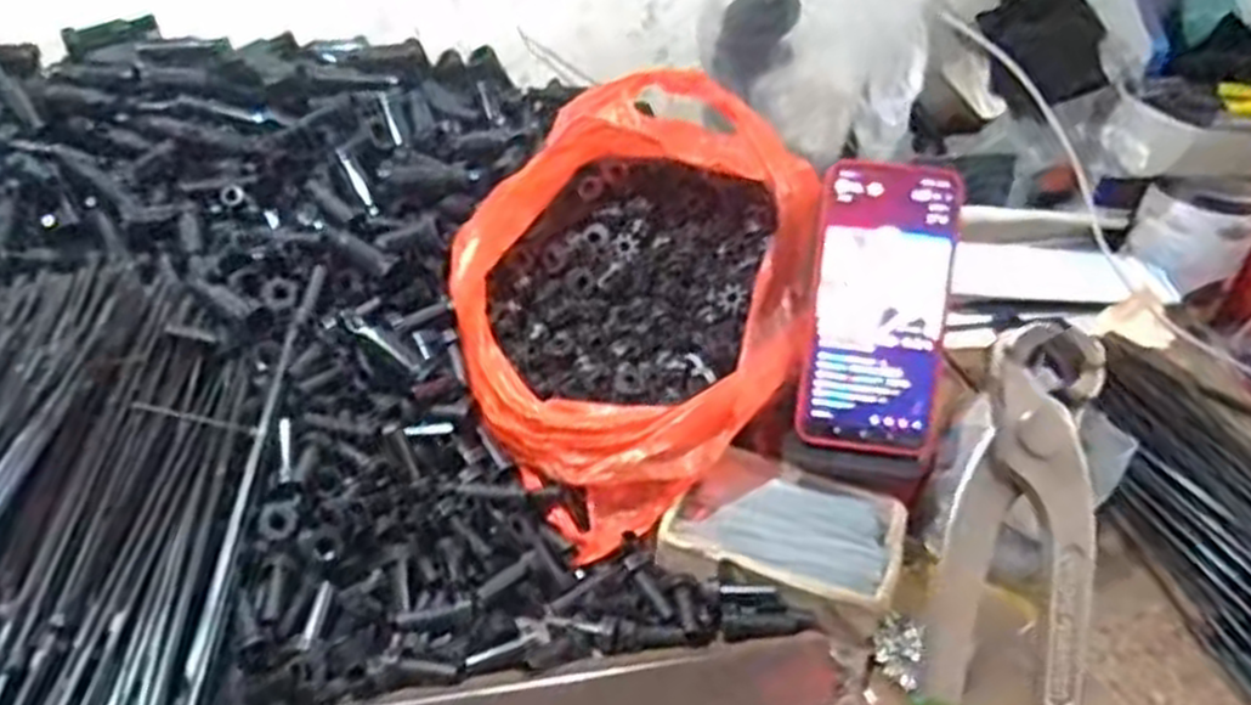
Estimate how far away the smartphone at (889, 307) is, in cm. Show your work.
Edges: (896, 163), (862, 450)
Actual span parallel to the image plane ≈ 16.6 cm
Span in the image = sqrt((896 - 862)^2 + (450 - 163)^2) = 289 px
Focal length ≈ 970 px
Depth = focal length * actual span / span in the image = 970 * 16.6 / 289 = 55.7 cm
